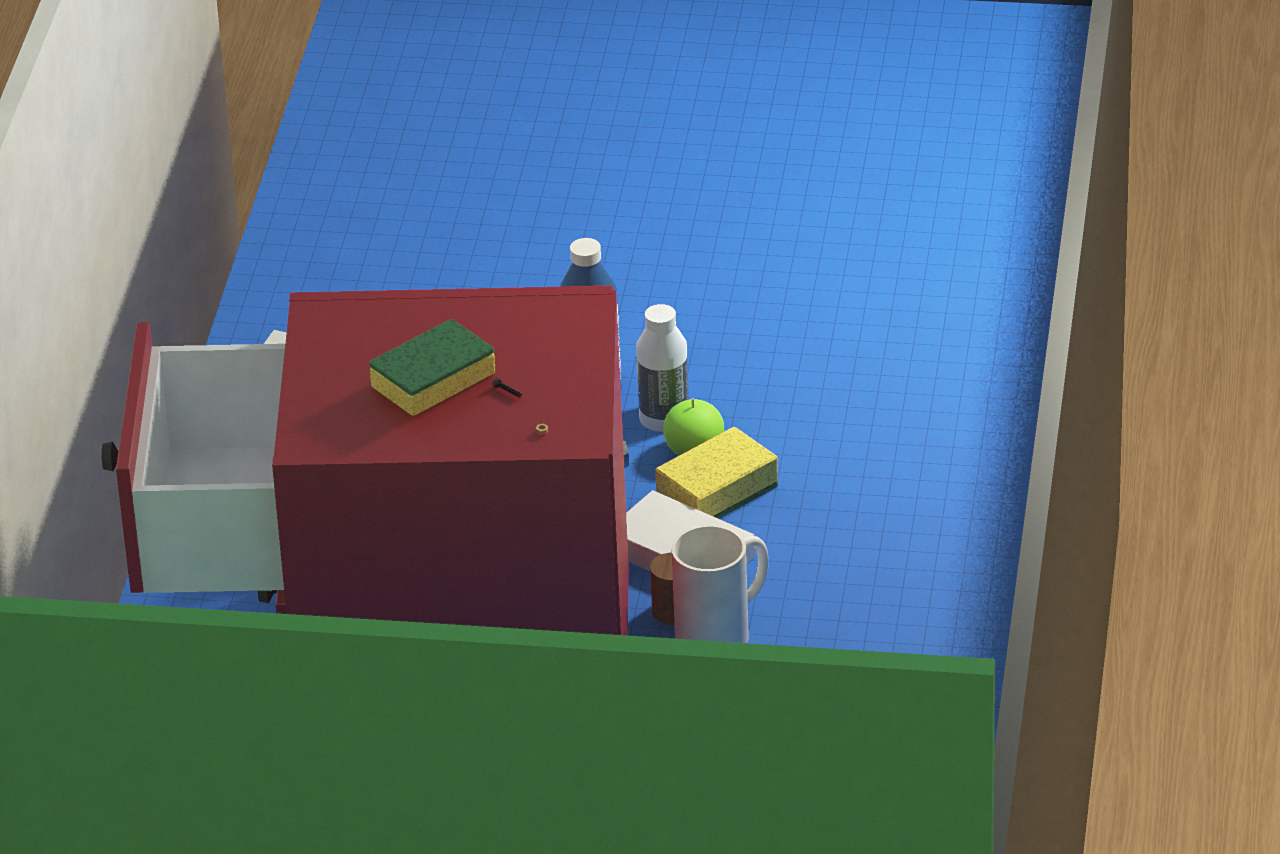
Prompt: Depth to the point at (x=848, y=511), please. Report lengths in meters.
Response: 5.23 m

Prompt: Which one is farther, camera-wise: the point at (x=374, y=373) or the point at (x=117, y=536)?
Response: the point at (x=117, y=536)

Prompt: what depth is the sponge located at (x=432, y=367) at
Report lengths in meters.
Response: 4.83 m

